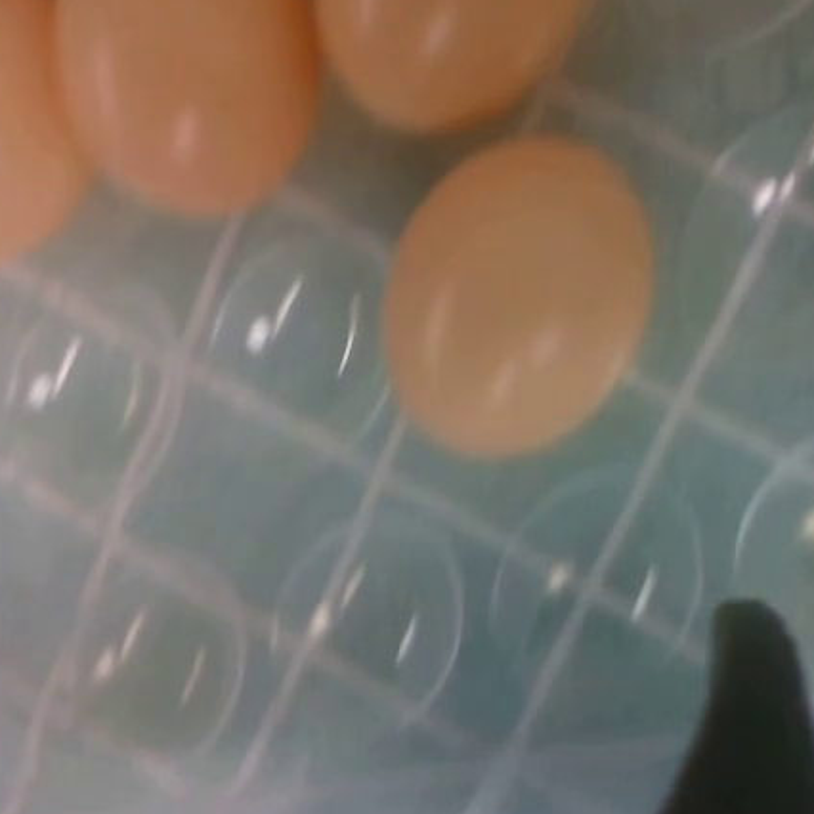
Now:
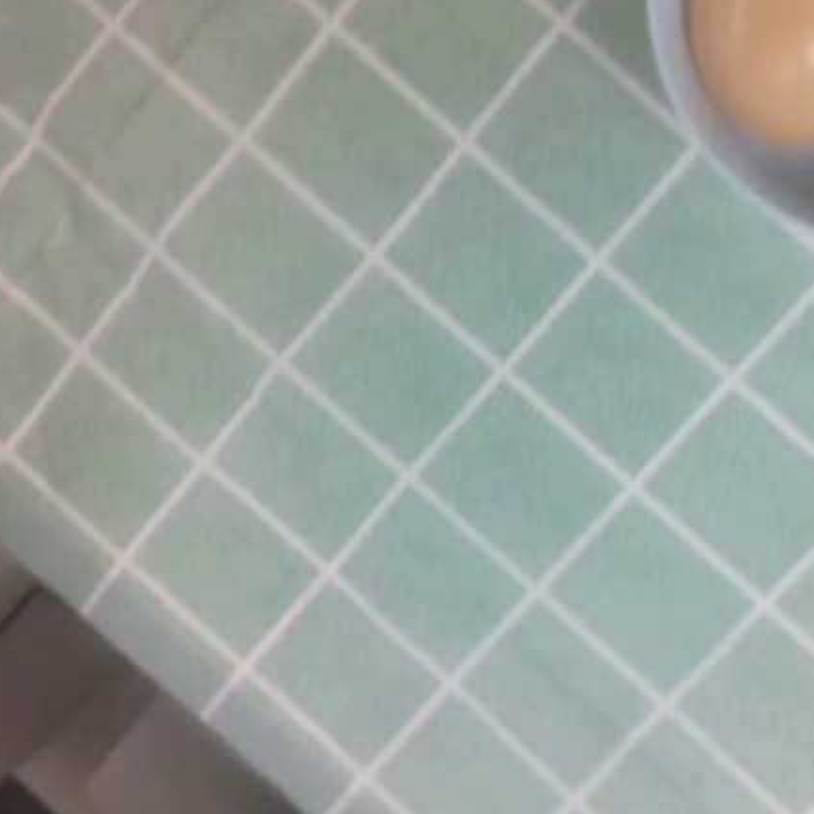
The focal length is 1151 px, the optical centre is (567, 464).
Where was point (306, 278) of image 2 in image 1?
out of view
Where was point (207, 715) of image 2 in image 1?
out of view
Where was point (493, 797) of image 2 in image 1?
out of view
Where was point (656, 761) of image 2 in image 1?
out of view
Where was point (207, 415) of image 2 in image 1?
out of view
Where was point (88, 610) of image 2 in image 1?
out of view
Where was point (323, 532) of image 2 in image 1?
out of view
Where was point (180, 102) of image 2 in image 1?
out of view
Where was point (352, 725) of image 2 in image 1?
out of view
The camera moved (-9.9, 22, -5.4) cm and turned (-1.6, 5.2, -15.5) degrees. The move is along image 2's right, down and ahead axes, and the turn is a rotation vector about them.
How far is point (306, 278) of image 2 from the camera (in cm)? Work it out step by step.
In image 1: out of view, so can't triangulate
Depth ~ 32.5 cm
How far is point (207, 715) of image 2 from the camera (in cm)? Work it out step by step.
In image 1: out of view, so can't triangulate
Depth ~ 34.4 cm
